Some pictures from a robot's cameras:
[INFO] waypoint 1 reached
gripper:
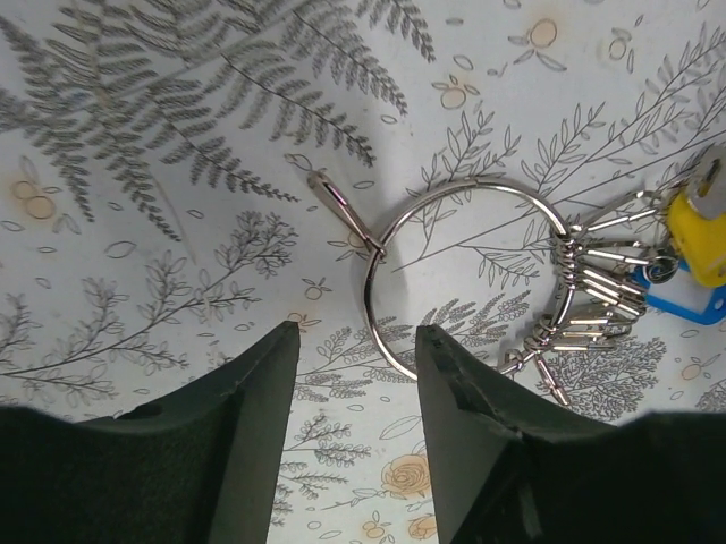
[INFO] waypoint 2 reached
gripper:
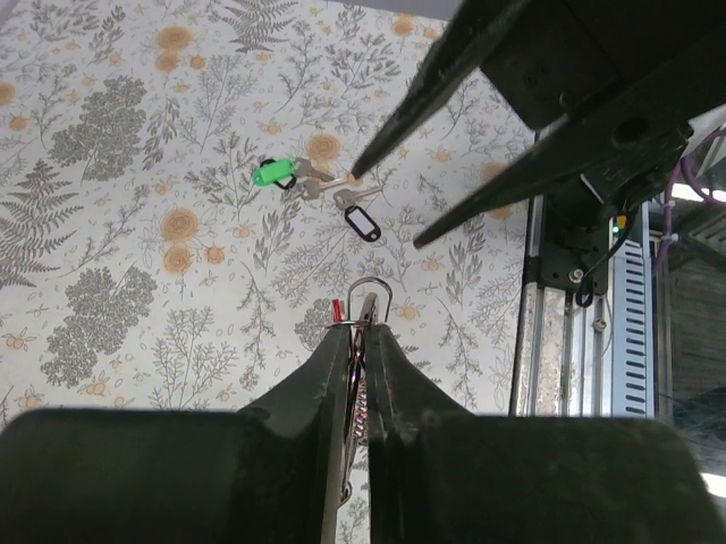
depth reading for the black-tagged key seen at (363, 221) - 474mm.
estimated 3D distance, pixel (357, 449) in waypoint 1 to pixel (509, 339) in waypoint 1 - 84mm.
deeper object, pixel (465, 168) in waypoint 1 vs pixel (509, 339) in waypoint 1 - Pixel (509, 339) in waypoint 1.
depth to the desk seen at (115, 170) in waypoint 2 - 493mm.
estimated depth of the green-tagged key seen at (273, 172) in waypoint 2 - 490mm.
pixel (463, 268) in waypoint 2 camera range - 461mm.
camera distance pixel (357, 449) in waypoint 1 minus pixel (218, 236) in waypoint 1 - 47mm.
